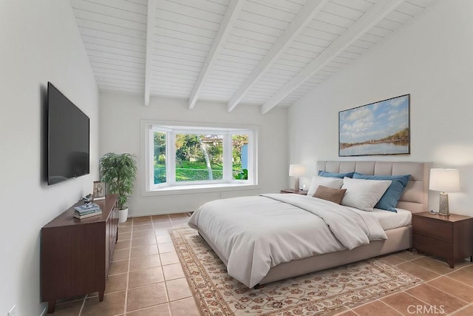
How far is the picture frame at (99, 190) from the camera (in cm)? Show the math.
Endpoints: (99, 180), (98, 200)
Actual size: about 24.5 cm
Apparent size = sqrt((99 - 98)^2 + (200 - 180)^2) = 20 px
Focal length: about 240 px
Distance = focal length * actual size / apparent size = 240 * 24.5 / 20 = 294.0 cm
